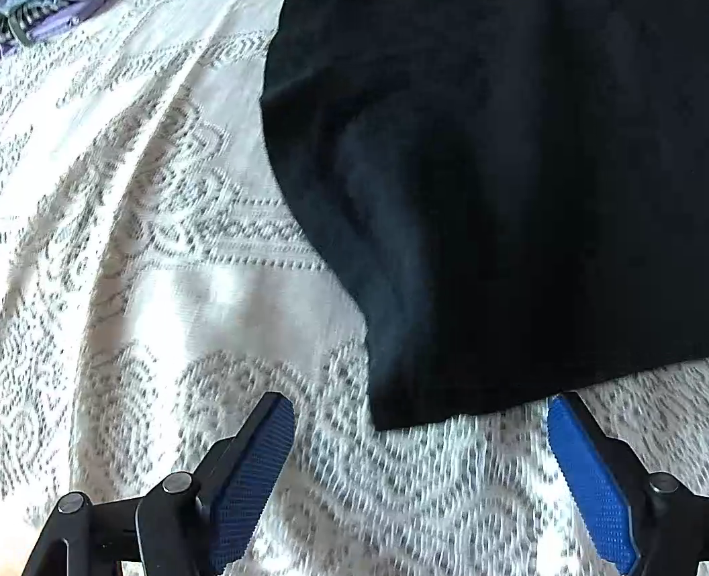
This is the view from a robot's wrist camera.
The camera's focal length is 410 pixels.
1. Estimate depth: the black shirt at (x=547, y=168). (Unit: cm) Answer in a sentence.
The black shirt at (x=547, y=168) has a depth from the camera of 15.4 cm.
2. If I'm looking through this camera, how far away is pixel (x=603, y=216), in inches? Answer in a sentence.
The distance between the lens and pixel (x=603, y=216) is 5.8 in.
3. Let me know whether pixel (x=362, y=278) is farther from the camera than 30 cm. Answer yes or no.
no
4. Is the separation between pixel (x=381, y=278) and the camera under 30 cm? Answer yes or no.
yes
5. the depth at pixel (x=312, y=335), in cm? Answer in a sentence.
Looking through the camera, pixel (x=312, y=335) is about 15.4 cm away.
